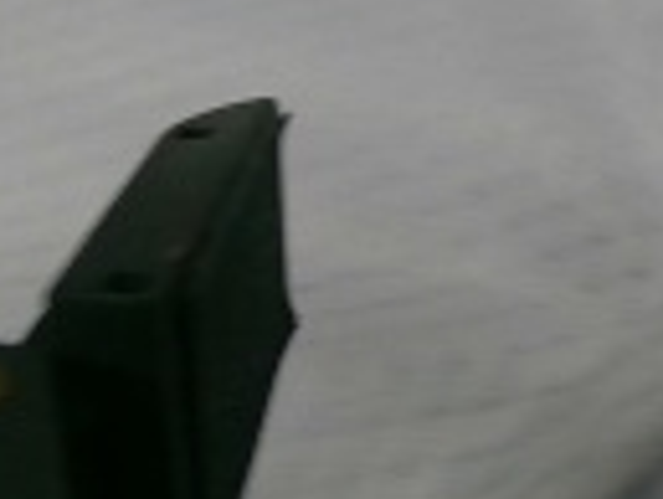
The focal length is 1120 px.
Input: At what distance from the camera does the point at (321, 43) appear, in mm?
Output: 172 millimetres
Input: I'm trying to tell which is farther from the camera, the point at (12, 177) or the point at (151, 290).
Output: the point at (12, 177)
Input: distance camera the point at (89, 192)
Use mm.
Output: 164 millimetres
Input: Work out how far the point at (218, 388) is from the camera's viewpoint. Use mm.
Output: 79 millimetres
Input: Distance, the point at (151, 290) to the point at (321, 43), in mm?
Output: 106 millimetres
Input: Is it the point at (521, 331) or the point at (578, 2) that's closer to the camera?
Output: the point at (521, 331)
